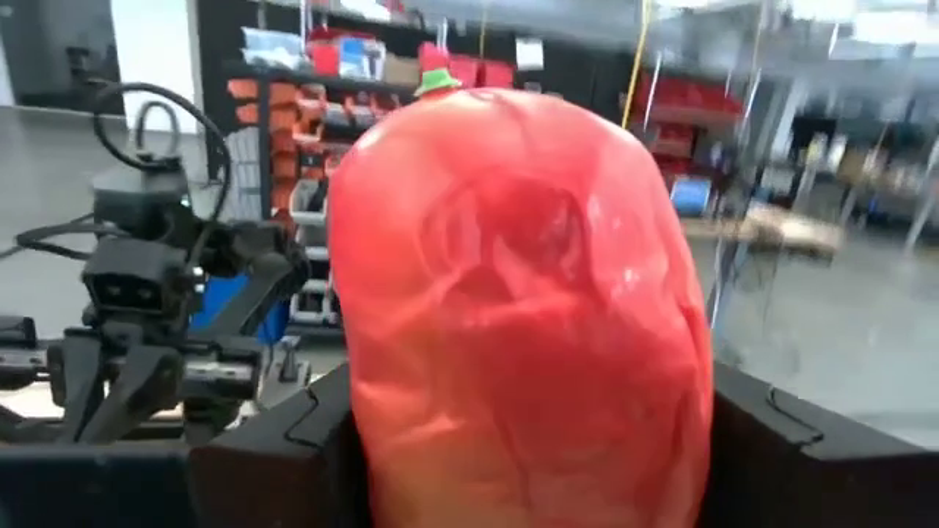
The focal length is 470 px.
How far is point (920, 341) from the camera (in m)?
3.148
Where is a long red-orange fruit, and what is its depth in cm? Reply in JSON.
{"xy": [523, 294], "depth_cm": 6.5}
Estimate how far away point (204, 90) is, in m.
4.280
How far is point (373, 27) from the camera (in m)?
4.329
